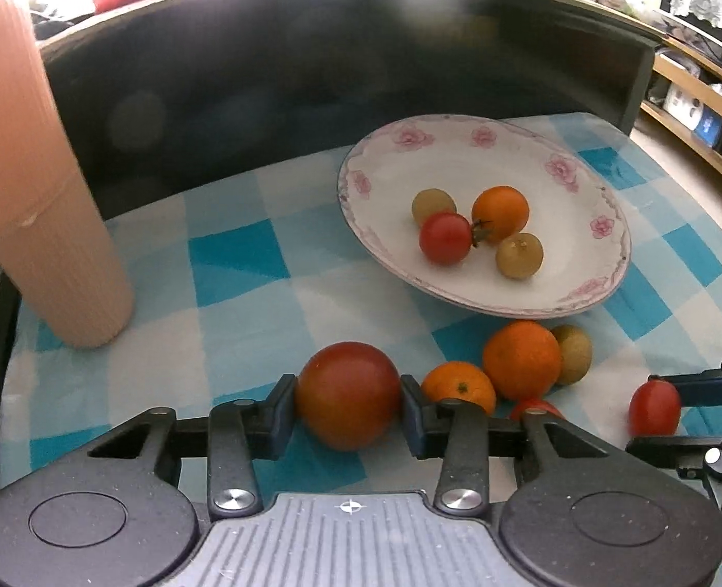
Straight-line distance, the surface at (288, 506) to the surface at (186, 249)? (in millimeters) About 202 mm, straight-line.
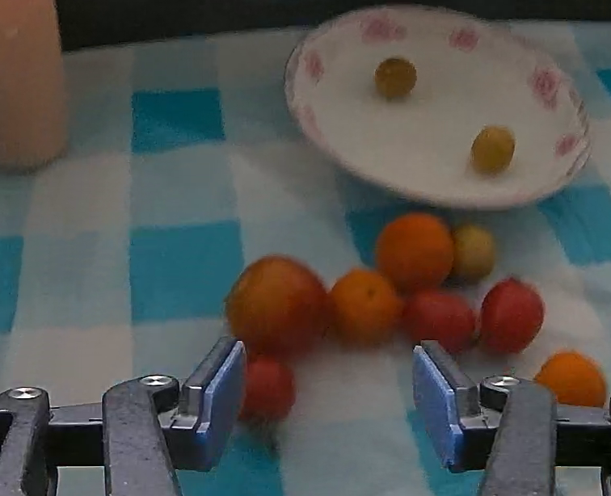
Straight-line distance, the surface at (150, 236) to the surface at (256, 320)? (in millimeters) About 89 mm, straight-line.
